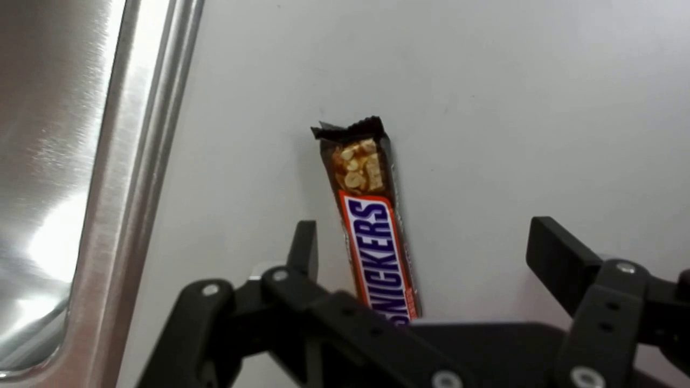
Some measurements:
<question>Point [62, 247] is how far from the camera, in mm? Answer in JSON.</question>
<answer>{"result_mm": 224}</answer>
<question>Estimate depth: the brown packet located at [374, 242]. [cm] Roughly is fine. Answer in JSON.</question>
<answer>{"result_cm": 19}</answer>
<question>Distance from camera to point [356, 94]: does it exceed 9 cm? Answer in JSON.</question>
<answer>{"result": true}</answer>
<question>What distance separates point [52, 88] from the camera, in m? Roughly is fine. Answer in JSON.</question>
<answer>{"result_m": 0.20}</answer>
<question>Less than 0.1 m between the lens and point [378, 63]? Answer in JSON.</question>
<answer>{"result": false}</answer>
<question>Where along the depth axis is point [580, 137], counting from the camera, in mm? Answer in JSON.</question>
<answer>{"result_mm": 203}</answer>
